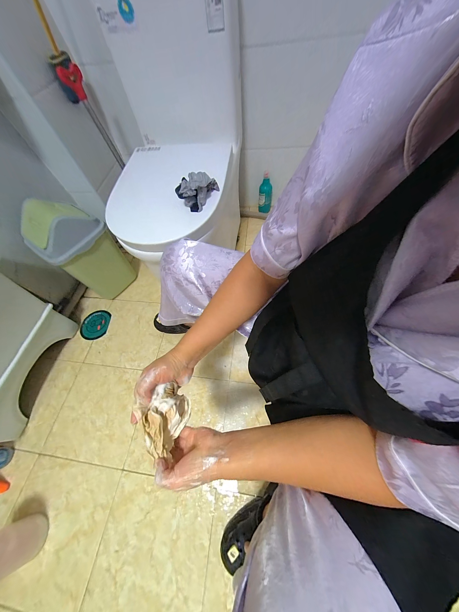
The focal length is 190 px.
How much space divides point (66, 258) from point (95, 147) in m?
0.493

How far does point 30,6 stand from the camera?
51.1 cm

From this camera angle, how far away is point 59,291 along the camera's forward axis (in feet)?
2.891

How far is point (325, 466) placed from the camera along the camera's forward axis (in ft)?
0.793

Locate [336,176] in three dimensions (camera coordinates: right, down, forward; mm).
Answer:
(95, -115, 173)

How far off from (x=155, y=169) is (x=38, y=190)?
1.544 feet

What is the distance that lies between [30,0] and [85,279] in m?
0.744

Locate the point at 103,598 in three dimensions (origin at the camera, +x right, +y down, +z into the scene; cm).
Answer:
(-32.8, 75.9, 50.5)

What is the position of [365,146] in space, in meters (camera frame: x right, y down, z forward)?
(0.107, -0.125, 0.153)

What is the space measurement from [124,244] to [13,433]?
2.514 ft

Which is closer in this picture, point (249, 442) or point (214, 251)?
point (249, 442)

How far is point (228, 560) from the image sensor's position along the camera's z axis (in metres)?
0.479

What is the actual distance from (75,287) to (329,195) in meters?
1.119

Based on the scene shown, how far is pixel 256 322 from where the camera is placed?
0.428 m

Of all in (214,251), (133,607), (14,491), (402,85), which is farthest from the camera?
(14,491)

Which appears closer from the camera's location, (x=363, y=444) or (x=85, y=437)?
(x=363, y=444)

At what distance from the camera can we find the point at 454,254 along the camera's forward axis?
12.9 centimetres

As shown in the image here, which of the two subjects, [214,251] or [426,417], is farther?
[214,251]

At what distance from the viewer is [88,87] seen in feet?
2.463

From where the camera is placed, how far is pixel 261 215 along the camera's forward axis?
1197 mm

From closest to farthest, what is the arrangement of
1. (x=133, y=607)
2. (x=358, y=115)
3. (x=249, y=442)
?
(x=358, y=115), (x=249, y=442), (x=133, y=607)

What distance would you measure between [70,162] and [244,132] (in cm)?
74.3

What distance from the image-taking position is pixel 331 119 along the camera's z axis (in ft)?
0.546
